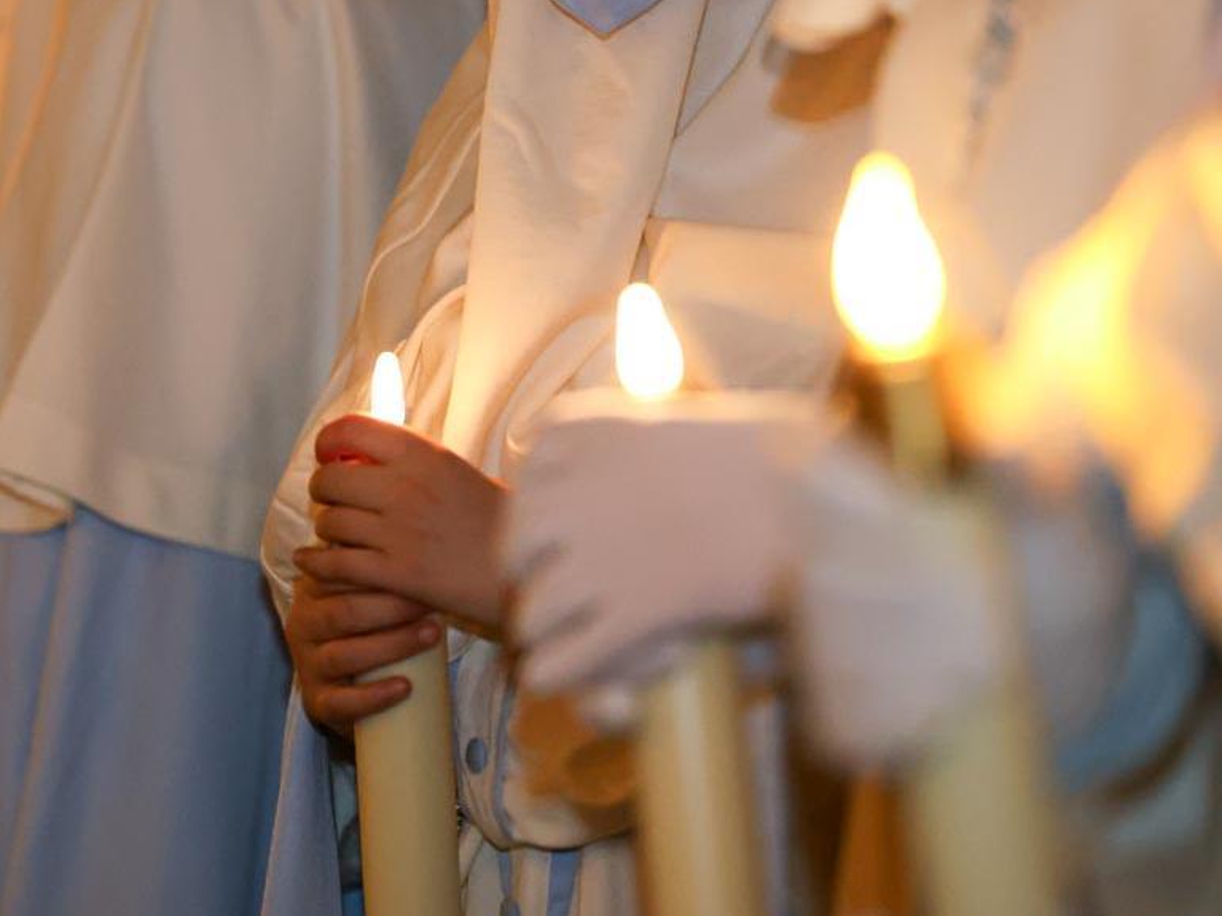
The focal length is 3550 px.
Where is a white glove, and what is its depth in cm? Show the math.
Location: (939, 609)
Edges: (794, 612), (1127, 604)
Size in the image = √((1127 − 794)² + (612 − 604)²) = 333 px
True size ≈ 11.0 cm
Depth = focal length × true size / size in the image = 3550 × 11.0 / 333 = 117.3 cm
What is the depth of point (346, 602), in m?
1.655
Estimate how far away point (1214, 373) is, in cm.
121.7
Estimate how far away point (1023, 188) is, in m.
1.466
